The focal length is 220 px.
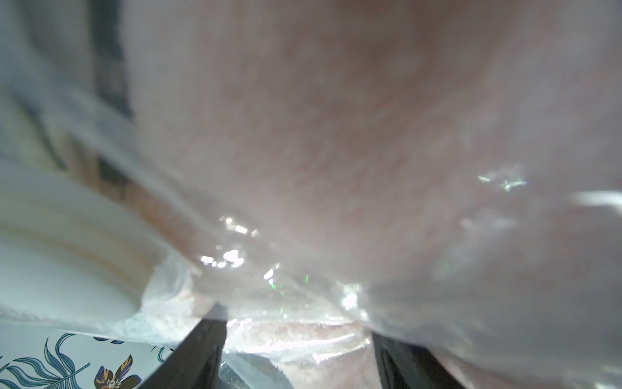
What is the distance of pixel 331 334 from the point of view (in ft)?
0.363

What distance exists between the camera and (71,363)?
0.560m

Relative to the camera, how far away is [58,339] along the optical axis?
56.0cm

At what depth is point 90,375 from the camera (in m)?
0.574

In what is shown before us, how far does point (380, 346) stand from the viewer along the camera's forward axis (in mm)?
88

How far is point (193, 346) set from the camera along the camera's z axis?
70mm

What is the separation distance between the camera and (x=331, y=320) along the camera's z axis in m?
0.105

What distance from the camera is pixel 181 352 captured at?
66 mm
